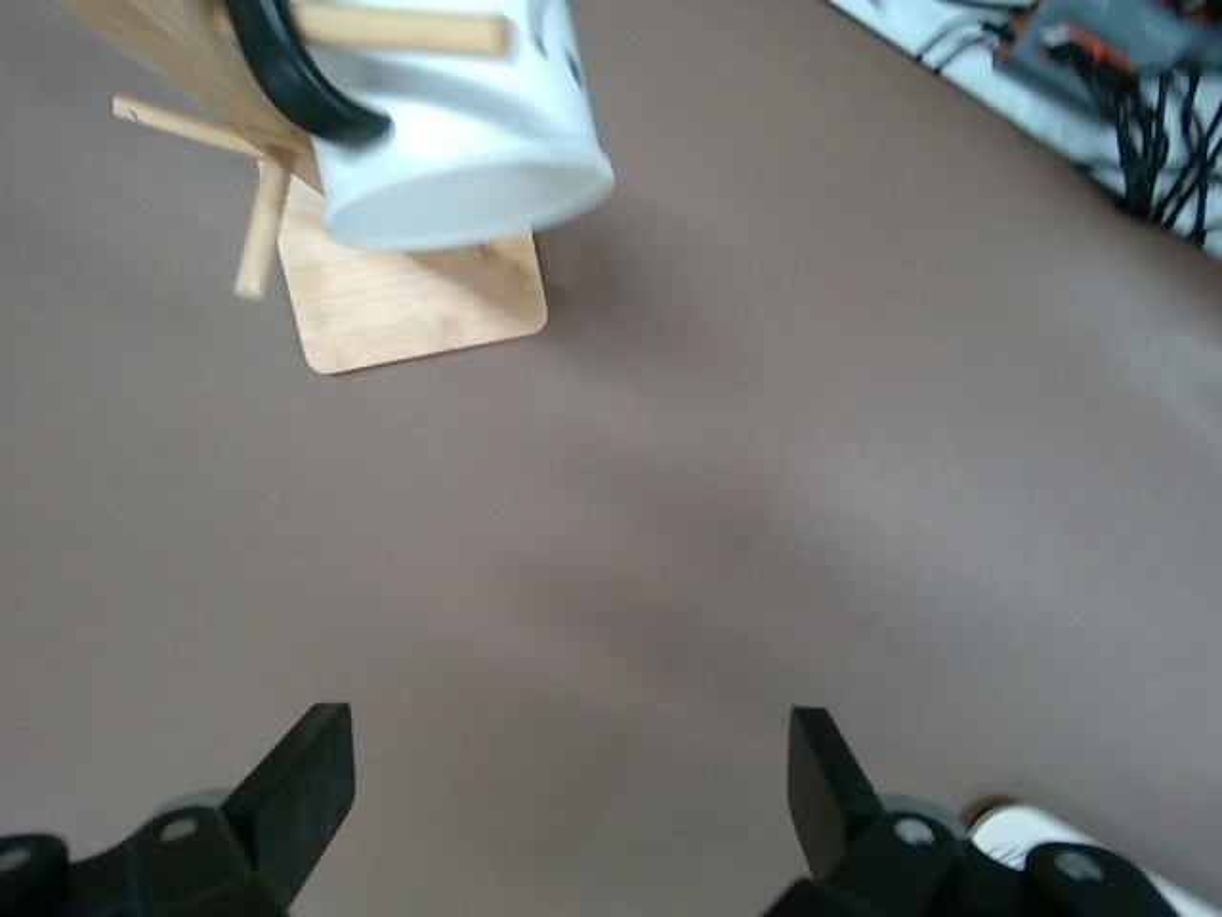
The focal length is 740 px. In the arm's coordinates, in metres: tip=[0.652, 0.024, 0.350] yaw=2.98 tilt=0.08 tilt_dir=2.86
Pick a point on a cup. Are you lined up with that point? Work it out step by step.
Cup: pixel (489, 153)
Going straight down, the gripper lands at: (561, 506)
Gap right in the picture: about -0.018 m
Gap up in the picture: about 0.144 m
Picture right, in the arm's axes = (cos(yaw), sin(yaw)) = (cos(2.98), sin(2.98)) = (-0.987, 0.161)
Picture up, in the arm's axes = (-sin(yaw), cos(yaw)) = (-0.161, -0.987)
Move = gap right * picture right + gap up * picture up = -0.018 * (-0.987, 0.161) + 0.144 * (-0.161, -0.987) = (-0.005, -0.145) m
Target = tip + move = (0.652, 0.024) + (-0.005, -0.145) = (0.647, -0.121) m
Distance to move = sqrt((-0.005)^2 + (-0.145)^2) = 0.145 m
Lined up (within 0.02 m)? 0.145 >= 0.02, so no
